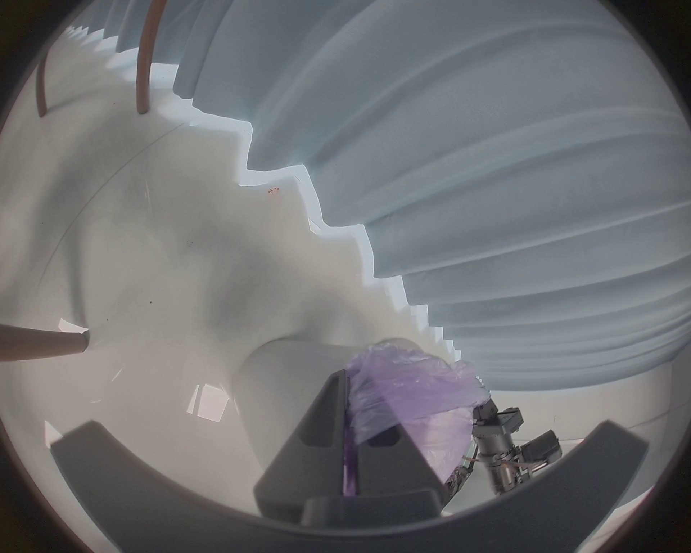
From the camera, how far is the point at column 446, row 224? around 35.3 cm
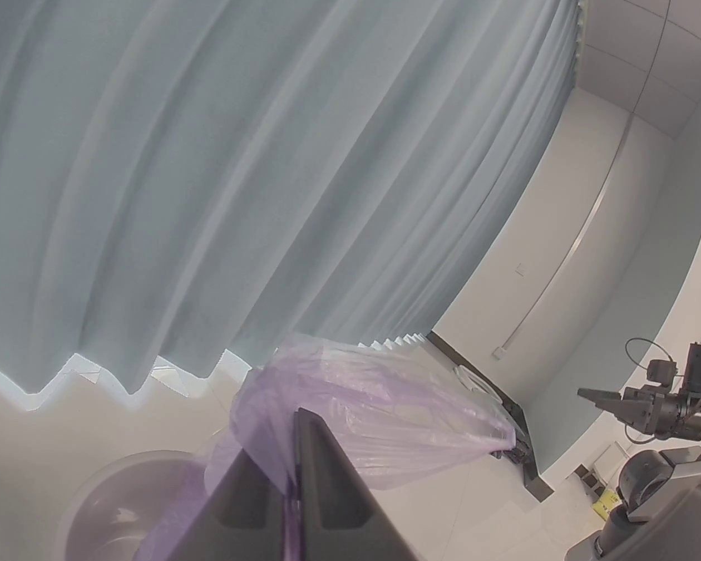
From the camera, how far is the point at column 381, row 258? around 92.2 cm
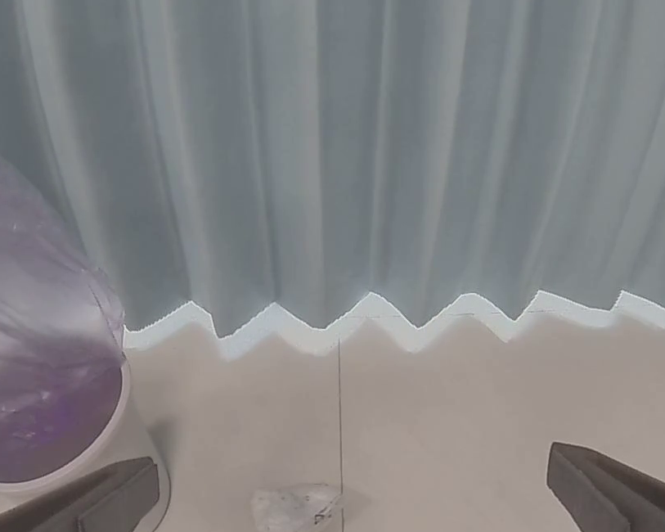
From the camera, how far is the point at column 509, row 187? around 66.5 cm
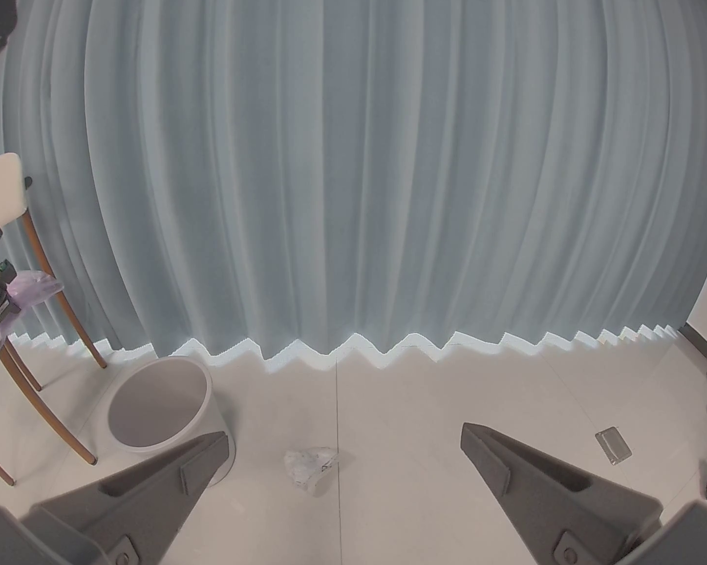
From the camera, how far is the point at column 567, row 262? around 65.4 cm
